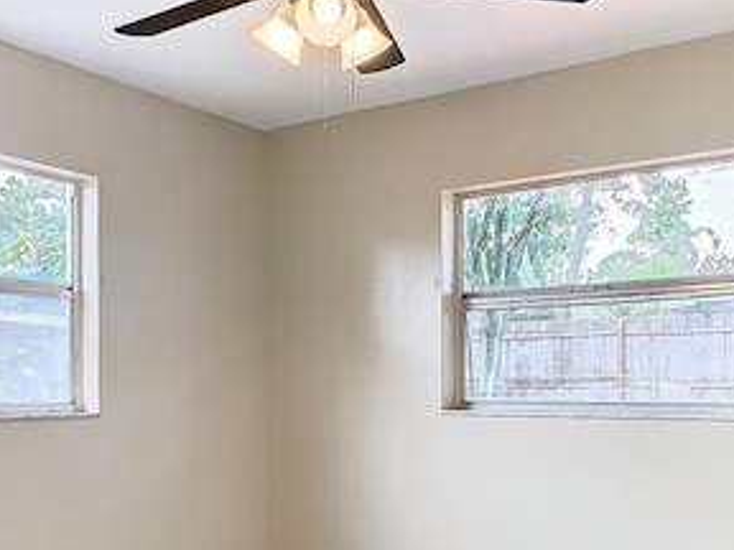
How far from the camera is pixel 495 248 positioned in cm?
399

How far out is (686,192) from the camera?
139 inches

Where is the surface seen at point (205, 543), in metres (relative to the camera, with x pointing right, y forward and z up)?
(-0.77, 4.04, -1.27)

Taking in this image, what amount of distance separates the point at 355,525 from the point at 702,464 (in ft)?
5.33

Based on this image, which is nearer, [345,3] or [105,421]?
[345,3]

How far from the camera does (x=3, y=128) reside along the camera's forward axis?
3.39 meters

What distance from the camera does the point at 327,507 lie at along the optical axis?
4.23m

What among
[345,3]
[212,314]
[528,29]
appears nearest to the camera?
[345,3]

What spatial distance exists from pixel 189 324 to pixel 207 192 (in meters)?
0.64

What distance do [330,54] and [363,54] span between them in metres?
1.06

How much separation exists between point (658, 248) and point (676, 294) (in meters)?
0.20

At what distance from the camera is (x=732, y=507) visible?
321 cm

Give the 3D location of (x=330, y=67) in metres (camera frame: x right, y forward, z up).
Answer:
(-0.15, 3.73, 0.82)

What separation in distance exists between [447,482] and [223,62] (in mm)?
1993

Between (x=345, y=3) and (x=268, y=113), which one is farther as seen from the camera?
(x=268, y=113)

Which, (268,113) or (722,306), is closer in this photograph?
(722,306)

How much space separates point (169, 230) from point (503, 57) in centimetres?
161

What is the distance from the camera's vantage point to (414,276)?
4.08 m

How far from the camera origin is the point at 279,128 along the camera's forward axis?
4.61 metres

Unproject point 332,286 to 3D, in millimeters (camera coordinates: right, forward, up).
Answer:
(-170, 4335, -68)

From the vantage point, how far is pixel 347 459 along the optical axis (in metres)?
4.19

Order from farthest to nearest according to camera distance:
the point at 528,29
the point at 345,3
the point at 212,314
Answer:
1. the point at 212,314
2. the point at 528,29
3. the point at 345,3

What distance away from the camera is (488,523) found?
3.74 meters
